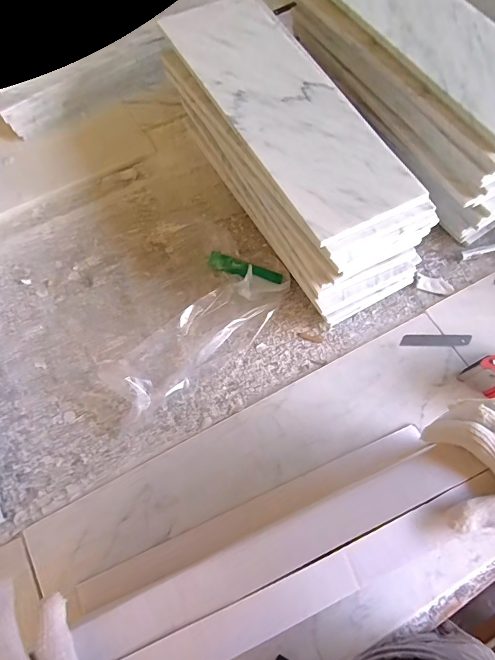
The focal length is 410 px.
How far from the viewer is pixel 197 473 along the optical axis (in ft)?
1.695

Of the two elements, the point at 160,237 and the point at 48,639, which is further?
the point at 160,237

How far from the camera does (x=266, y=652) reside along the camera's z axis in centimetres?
42.5

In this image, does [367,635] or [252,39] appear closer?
[367,635]

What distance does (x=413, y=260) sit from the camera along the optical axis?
57.0cm

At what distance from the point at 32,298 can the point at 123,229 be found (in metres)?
0.180

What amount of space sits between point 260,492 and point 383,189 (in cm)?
40.6

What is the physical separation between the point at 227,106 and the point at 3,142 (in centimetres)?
46.5

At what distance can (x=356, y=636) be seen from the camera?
0.433 metres

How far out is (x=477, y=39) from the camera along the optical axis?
571mm

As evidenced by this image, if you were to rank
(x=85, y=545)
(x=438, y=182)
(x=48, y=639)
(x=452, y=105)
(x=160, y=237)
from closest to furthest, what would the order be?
(x=48, y=639) < (x=85, y=545) < (x=452, y=105) < (x=438, y=182) < (x=160, y=237)

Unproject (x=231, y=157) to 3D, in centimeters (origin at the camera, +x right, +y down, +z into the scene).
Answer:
(-2.2, -25.3, 61.6)

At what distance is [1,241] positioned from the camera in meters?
0.689

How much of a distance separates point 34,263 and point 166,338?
0.263 metres

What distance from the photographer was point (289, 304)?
24.55 inches

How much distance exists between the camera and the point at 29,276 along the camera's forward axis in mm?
655

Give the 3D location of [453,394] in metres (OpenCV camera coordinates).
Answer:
(0.283, 0.090, 0.544)

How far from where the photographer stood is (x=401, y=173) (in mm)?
506

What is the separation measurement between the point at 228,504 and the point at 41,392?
0.995 ft

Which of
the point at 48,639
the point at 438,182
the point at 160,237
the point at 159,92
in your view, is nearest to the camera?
the point at 48,639

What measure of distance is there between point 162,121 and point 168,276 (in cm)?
34.3

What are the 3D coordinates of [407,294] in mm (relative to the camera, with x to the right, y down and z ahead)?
(247, -54, 624)

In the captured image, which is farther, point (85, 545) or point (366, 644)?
point (85, 545)
